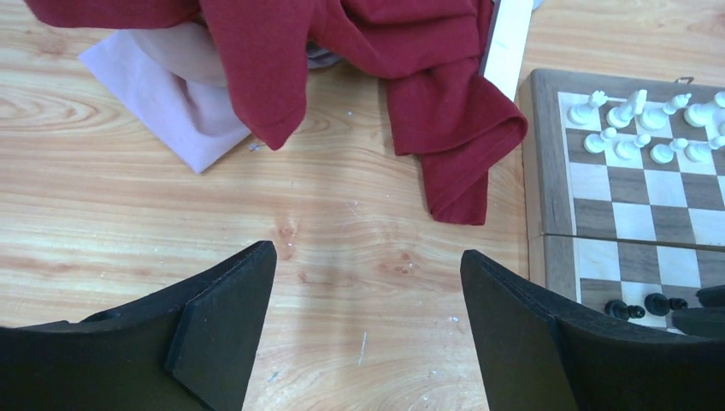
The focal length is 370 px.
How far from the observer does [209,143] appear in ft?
0.899

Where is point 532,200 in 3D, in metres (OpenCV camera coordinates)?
(0.127, -0.007, 0.288)

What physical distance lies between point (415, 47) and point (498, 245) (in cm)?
16.4

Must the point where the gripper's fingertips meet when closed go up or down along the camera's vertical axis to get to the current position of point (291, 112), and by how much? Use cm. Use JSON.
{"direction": "up", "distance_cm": 6.4}

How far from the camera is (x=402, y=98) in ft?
0.954

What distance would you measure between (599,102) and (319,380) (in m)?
0.288

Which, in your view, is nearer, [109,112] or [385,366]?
[385,366]

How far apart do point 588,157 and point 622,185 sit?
3.3 centimetres

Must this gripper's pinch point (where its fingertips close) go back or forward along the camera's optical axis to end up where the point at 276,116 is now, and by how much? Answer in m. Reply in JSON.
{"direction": "forward", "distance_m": 0.022}

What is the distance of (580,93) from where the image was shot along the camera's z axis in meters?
0.302

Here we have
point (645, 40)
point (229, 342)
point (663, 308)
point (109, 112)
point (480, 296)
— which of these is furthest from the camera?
point (645, 40)

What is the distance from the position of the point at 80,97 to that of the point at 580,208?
1.321 feet

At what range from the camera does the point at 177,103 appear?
27.6 centimetres

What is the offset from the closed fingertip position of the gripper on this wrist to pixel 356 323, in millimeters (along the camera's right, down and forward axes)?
(-9, 63, 116)

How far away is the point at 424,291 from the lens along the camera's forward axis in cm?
27.6

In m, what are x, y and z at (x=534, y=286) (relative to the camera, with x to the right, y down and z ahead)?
(0.046, 0.021, 0.102)

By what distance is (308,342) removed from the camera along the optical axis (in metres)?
0.260

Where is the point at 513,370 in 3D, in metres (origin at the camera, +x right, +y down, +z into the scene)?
(0.037, 0.042, 0.095)

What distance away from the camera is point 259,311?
131 millimetres

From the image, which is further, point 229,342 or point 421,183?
point 421,183

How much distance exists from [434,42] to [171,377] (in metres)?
0.281

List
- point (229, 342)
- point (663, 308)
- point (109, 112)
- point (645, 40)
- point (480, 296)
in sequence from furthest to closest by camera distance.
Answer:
point (645, 40)
point (109, 112)
point (663, 308)
point (480, 296)
point (229, 342)

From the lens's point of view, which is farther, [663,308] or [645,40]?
[645,40]

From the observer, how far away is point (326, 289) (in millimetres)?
270

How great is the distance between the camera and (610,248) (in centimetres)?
26.6

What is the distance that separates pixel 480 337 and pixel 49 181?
32.4cm

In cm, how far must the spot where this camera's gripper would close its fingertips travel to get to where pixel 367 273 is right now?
13.0
